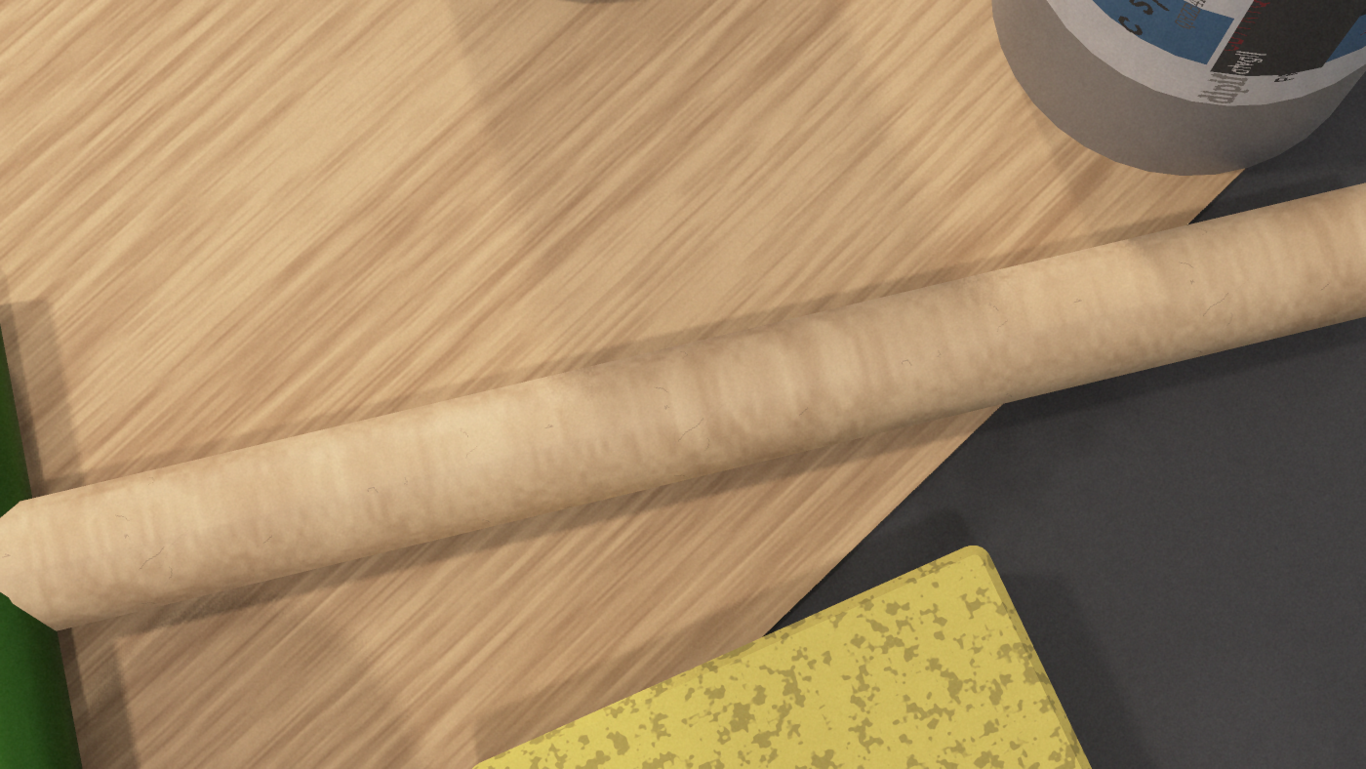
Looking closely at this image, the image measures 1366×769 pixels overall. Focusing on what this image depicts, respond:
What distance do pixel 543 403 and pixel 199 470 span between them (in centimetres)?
6.3

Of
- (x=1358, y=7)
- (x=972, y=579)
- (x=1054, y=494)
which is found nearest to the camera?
(x=1358, y=7)

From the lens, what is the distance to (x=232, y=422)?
0.451 m

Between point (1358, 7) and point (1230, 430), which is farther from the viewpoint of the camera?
point (1230, 430)

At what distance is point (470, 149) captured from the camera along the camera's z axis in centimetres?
46.3

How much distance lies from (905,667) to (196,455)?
0.142 meters

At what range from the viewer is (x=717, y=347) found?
431mm

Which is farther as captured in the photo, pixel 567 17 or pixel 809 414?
pixel 567 17

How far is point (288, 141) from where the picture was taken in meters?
0.464

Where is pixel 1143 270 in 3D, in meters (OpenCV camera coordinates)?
(0.084, -0.021, 0.432)

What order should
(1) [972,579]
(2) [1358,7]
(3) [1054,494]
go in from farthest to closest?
(3) [1054,494] > (1) [972,579] > (2) [1358,7]

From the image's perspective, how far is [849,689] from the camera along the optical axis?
16.02 inches

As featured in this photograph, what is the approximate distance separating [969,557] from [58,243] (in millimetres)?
186

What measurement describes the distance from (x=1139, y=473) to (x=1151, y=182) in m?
0.058

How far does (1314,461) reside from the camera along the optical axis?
0.452 metres

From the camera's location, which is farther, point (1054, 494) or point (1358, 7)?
point (1054, 494)

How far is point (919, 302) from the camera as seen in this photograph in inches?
17.04

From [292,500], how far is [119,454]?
4.7 cm

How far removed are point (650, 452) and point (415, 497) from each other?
0.141ft

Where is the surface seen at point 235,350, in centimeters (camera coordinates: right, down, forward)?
(-8.6, -0.6, 45.4)

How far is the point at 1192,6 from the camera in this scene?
1.273ft

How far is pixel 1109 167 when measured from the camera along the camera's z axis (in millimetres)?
463

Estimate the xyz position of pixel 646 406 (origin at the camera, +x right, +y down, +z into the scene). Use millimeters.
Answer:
(-7, 4, 426)
